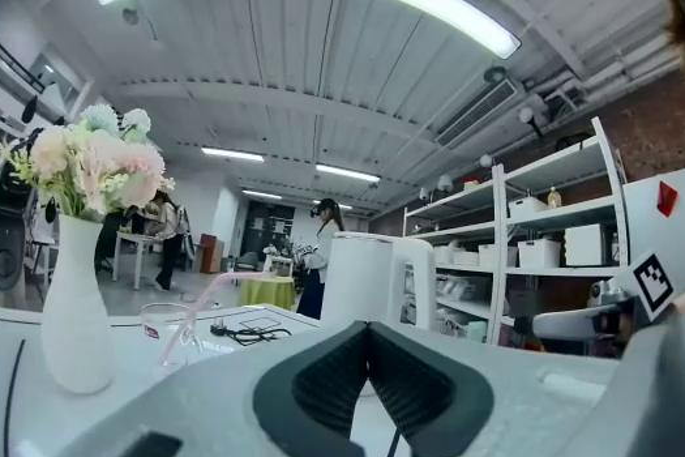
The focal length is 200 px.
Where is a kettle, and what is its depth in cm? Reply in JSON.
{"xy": [364, 274], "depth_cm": 28.5}
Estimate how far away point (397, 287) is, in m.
0.30
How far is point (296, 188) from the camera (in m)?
4.94
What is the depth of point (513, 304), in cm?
138.0
